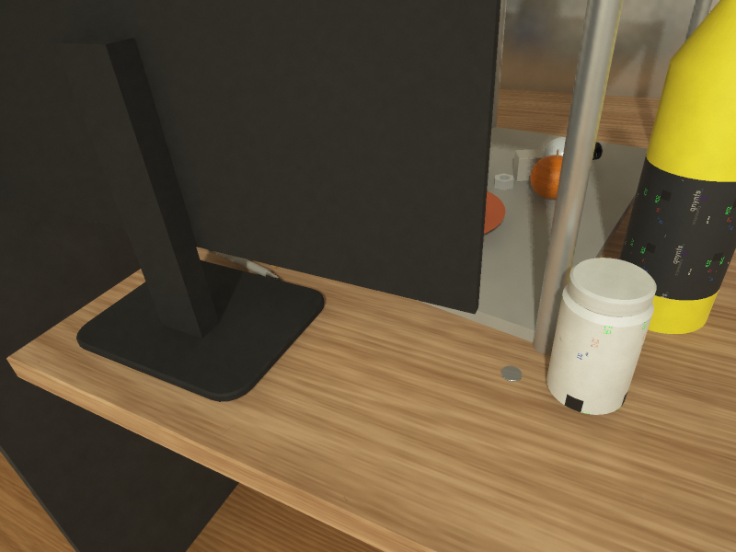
Operator: i need the depth for the nut seen at (503, 181)
A) 44.7 inches
B) 17.7 inches
C) 28.1 inches
Robot: C
Operator: I'd like the distance from the camera to the block seen at (525, 163).
A) 28.6 inches
B) 44.1 inches
Robot: A
Operator: What's the camera depth reading for the jar seen at (600, 334)?
A) 6.9 inches
B) 3.4 inches
C) 14.0 inches
D) 28.6 inches
Robot: C
Operator: Camera-to-pen seen at (249, 265) range?
A) 24.1 inches
B) 7.6 inches
C) 11.2 inches
D) 16.4 inches
Robot: A
Operator: What is the distance between the camera and the spot at (365, 404)?
A) 9.4 inches
B) 17.0 inches
Robot: B
Operator: depth of the spot at (715, 290)
A) 6.2 inches
B) 18.0 inches
C) 8.8 inches
D) 12.6 inches
Robot: B
Operator: What's the distance to the spot at (637, 332) from the camera position?
A) 7.7 inches
B) 13.9 inches
C) 4.3 inches
D) 2.4 inches
Robot: B
